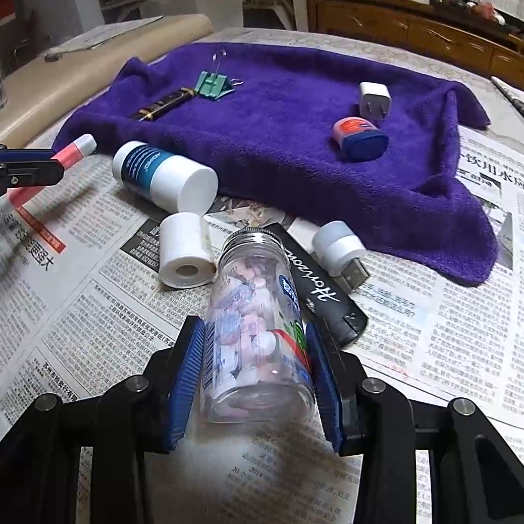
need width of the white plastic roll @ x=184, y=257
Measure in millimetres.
27 mm
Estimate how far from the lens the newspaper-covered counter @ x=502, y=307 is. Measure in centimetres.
13.9 cm
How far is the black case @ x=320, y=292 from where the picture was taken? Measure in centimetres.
14.5 cm
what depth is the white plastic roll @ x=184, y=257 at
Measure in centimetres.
14.8 cm
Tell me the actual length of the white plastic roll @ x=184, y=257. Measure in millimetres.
40 mm
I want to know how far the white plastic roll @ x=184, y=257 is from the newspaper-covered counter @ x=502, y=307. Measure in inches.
7.2 in
